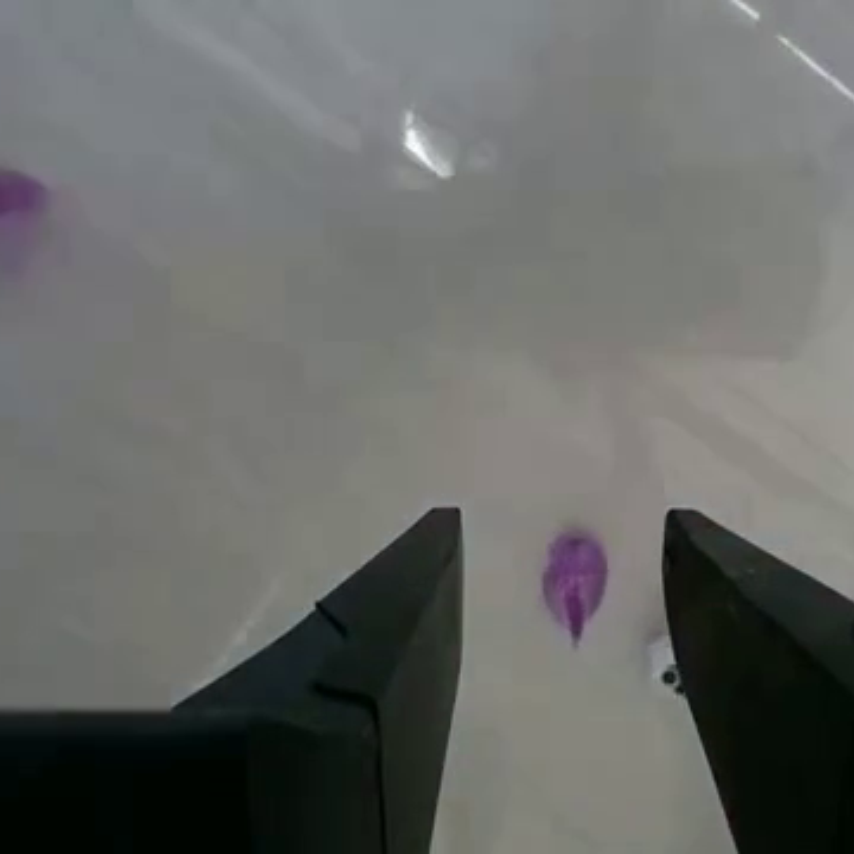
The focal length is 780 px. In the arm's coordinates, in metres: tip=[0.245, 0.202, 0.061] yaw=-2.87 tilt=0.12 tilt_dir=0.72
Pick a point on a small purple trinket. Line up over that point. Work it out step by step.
Small purple trinket: pixel (572, 577)
Going straight down, the gripper lands at: (589, 397)
Offset right in the picture ~ -0.002 m
Offset up in the picture ~ -0.044 m
Picture right, in the arm's axes = (cos(yaw), sin(yaw)) = (cos(-2.87), sin(-2.87)) = (-0.963, -0.268)
Picture up, in the arm's axes = (-sin(yaw), cos(yaw)) = (0.268, -0.963)
Move = offset right * picture right + offset up * picture up = -0.002 * (-0.963, -0.268) + (-0.044) * (0.268, -0.963) = (-0.010, 0.043) m
Target = tip + move = (0.245, 0.202) + (-0.010, 0.043) = (0.235, 0.245) m
Distance to move = sqrt((-0.010)**2 + 0.043**2) = 0.044 m
Lined up to begin with (within 0.02 m)? 0.044 >= 0.02, so no
